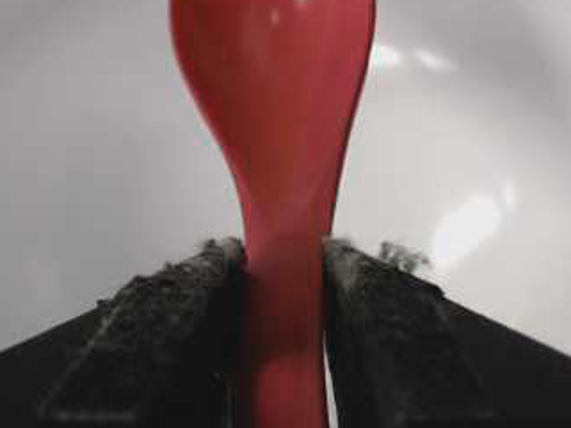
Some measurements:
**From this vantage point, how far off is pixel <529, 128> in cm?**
Maybe 23.6 cm.

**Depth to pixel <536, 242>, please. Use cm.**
Somewhere near 23.9 cm.

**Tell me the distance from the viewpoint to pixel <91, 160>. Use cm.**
Roughly 25.2 cm from the viewpoint.

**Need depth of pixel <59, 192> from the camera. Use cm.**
Close to 24.8 cm.

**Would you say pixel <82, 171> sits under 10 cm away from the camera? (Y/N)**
N.

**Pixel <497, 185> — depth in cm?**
I'd estimate 24.5 cm.

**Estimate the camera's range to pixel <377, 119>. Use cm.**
About 25.4 cm.

